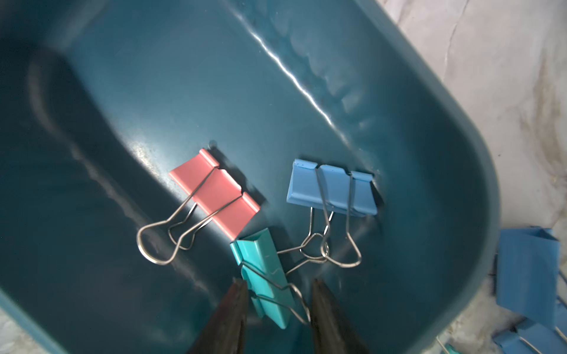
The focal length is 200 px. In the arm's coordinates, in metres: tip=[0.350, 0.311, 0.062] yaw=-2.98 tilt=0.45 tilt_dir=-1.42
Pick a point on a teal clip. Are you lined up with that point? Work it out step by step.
Teal clip: at (261, 275)
Going straight down, the gripper lands at: (280, 260)
Gap right in the image ≈ -0.011 m
Gap up in the image ≈ -0.007 m
Image right, in the arm's axes = (cos(yaw), sin(yaw)) = (cos(-2.98), sin(-2.98)) = (-0.987, -0.161)
Image up, in the arm's axes = (-sin(yaw), cos(yaw)) = (0.161, -0.987)
Move = gap right × image right + gap up × image up = -0.011 × (-0.987, -0.161) + (-0.007) × (0.161, -0.987) = (0.010, 0.009) m
Target = tip + move = (0.350, 0.311) + (0.010, 0.009) = (0.360, 0.320) m
Distance to move = √(0.010² + 0.009²) = 0.013 m
Lined up (within 0.02 m)? 0.013 < 0.02, so yes
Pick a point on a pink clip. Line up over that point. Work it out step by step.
Pink clip: at (214, 192)
Going straight down, the gripper lands at: (280, 260)
Gap right in the image ≈ -0.040 m
Gap up in the image ≈ 0.040 m
Image right, in the arm's axes = (cos(yaw), sin(yaw)) = (cos(-2.98), sin(-2.98)) = (-0.987, -0.161)
Image up, in the arm's axes = (-sin(yaw), cos(yaw)) = (0.161, -0.987)
Move = gap right × image right + gap up × image up = -0.040 × (-0.987, -0.161) + 0.040 × (0.161, -0.987) = (0.046, -0.033) m
Target = tip + move = (0.350, 0.311) + (0.046, -0.033) = (0.396, 0.278) m
Distance to move = √(0.046² + (-0.033)²) = 0.057 m
Lined up before the move (within 0.02 m)? 0.057 ≥ 0.02, so no
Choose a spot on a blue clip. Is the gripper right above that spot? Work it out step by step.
Blue clip: at (331, 189)
Going straight down, the gripper lands at: (280, 260)
Gap right in the image ≈ 0.030 m
Gap up in the image ≈ 0.043 m
Image right, in the arm's axes = (cos(yaw), sin(yaw)) = (cos(-2.98), sin(-2.98)) = (-0.987, -0.161)
Image up, in the arm's axes = (-sin(yaw), cos(yaw)) = (0.161, -0.987)
Move = gap right × image right + gap up × image up = 0.030 × (-0.987, -0.161) + 0.043 × (0.161, -0.987) = (-0.023, -0.047) m
Target = tip + move = (0.350, 0.311) + (-0.023, -0.047) = (0.327, 0.264) m
Distance to move = √((-0.023)² + (-0.047)²) = 0.052 m
Lined up (within 0.02 m)? 0.052 ≥ 0.02, so no
